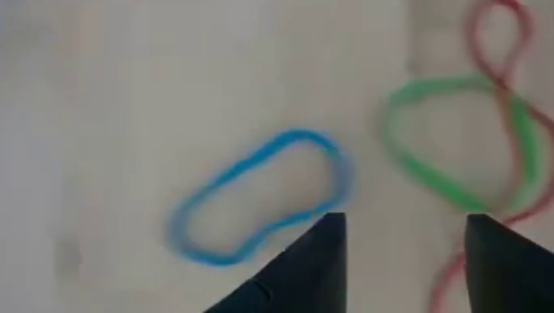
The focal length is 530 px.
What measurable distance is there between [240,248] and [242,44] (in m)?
0.081

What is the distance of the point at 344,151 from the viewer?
207 millimetres

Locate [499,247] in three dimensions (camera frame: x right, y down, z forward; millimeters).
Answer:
(37, 15, 84)

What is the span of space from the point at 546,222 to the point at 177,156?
0.150 meters

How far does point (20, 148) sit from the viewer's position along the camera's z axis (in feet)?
0.718

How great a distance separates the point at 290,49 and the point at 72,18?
0.288 feet

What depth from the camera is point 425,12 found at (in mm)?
206

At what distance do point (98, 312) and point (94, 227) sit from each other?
0.033 metres

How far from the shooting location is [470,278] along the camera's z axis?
3.82 inches

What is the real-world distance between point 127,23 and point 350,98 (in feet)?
0.307

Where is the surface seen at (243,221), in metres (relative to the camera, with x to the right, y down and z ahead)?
(-0.012, 0.025, 0.210)

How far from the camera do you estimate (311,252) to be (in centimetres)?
8.5

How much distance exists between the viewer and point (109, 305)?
214 mm

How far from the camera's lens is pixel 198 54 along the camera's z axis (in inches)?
8.39

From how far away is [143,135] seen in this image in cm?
21.4

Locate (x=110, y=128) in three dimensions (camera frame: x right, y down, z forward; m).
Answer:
(-0.064, -0.011, 0.216)

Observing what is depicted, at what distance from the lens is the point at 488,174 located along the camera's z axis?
0.202m

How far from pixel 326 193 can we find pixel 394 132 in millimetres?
37

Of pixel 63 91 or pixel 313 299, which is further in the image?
pixel 63 91

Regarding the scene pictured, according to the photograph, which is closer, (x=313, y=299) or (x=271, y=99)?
(x=313, y=299)
